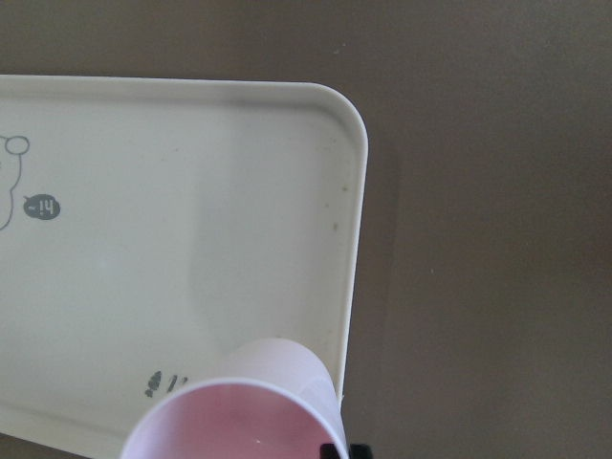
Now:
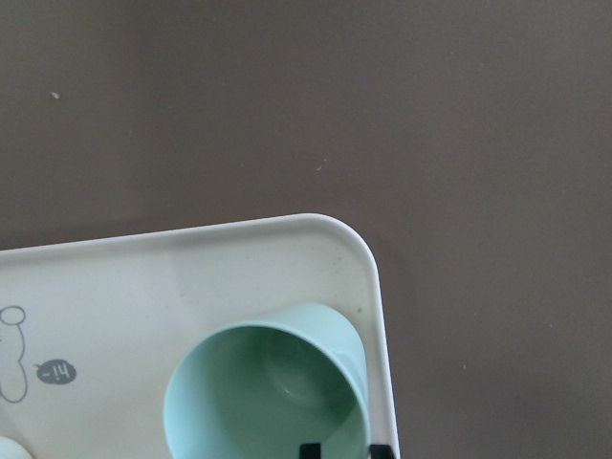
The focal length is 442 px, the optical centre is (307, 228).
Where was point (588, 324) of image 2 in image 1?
[565, 248]
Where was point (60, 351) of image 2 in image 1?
[52, 187]
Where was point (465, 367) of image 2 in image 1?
[432, 270]
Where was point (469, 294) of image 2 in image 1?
[452, 196]
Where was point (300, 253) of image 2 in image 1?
[299, 129]
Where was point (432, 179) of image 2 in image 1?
[441, 77]
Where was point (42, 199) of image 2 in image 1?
[74, 40]
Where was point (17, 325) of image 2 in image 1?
[19, 155]
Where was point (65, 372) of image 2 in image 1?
[50, 208]
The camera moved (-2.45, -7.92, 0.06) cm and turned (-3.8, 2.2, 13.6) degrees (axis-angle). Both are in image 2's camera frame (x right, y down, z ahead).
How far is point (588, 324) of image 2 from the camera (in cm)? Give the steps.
In image 1: (565, 248)
Lens distortion: small
Corrected for the turn = (565, 248) rotated by (3.8, -2.2, -13.6) degrees = (538, 161)
Parallax in y = 161 − 324 = -163 px
Pixels from centre = 161 − 228 = -67 px
Depth = (focal length × move down − pixels from centre × move ahead) / parallax = (442 × (-7.92) − (-67) × 0.06) / (-163) = (-3500.64 − (-4.02)) / (-163) = -3496.62 / (-163) = 21.5 cm
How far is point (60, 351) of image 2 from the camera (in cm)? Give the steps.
In image 1: (52, 187)
Lens distortion: small
Corrected for the turn = (52, 187) rotated by (3.8, -2.2, -13.6) degrees = (22, 221)
Parallax in y = 221 − 351 = -130 px
Pixels from centre = 221 − 228 = -7 px
Depth = (focal length × move down − pixels from centre × move ahead) / parallax = (442 × (-7.92) − (-7) × 0.06) / (-130) = (-3500.64 − (-0.42)) / (-130) = -3500.22 / (-130) = 26.9 cm
